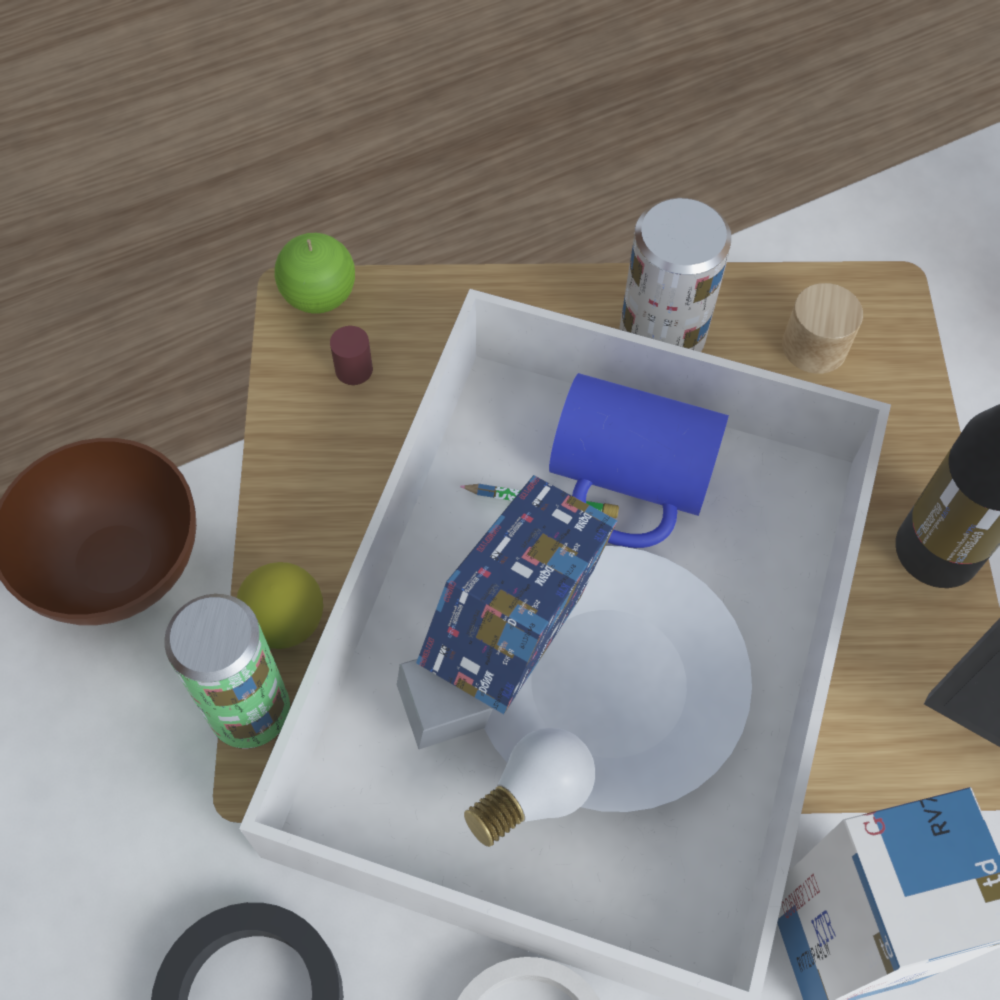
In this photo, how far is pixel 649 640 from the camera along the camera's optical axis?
2.758 ft

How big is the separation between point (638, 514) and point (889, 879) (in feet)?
1.151

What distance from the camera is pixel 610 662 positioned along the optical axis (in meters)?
0.833

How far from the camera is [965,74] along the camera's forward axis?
200.7cm

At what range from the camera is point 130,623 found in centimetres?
85.1

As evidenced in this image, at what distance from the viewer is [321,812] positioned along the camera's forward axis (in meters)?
0.789

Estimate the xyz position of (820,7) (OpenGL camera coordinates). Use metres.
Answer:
(0.528, 0.811, -2.075)

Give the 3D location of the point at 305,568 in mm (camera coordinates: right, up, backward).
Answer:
(-134, -47, -870)

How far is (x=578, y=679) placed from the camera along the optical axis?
2.714ft

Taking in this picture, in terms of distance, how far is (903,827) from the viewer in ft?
1.986

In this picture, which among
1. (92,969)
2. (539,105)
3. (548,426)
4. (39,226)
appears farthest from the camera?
(539,105)

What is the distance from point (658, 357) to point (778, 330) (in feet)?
0.464

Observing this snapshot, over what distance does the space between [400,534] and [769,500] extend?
26.3cm

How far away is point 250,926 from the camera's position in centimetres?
73.7

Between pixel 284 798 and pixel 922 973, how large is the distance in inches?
14.75

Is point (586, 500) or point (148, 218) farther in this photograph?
point (148, 218)

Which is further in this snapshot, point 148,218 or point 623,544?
point 148,218
